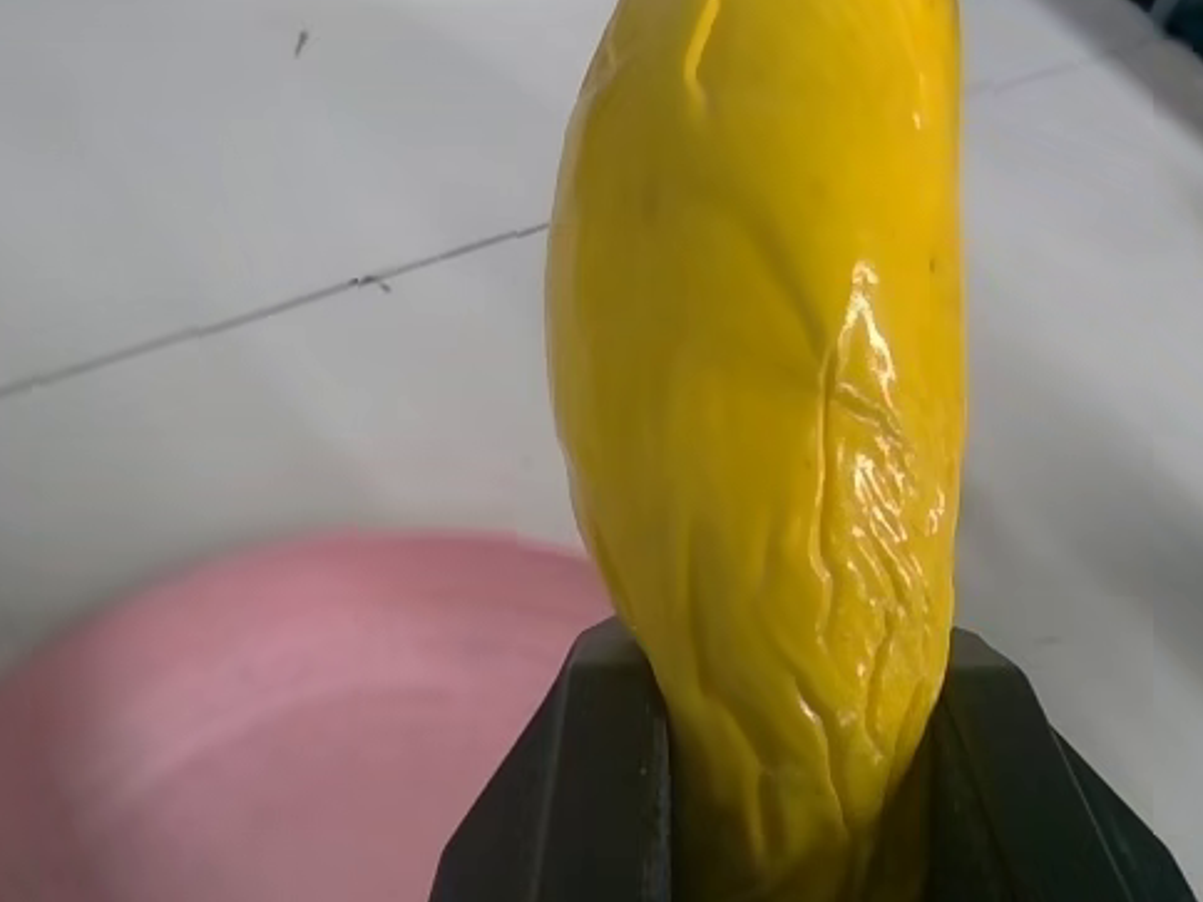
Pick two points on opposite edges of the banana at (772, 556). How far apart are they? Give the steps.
True size ≈ 2.6 cm
Endpoints: (595, 556), (953, 556)
Apparent size = 953 - 595 = 358 px
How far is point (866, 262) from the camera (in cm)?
6.6
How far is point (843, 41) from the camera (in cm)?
6.8
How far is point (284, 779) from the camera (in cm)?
18.1
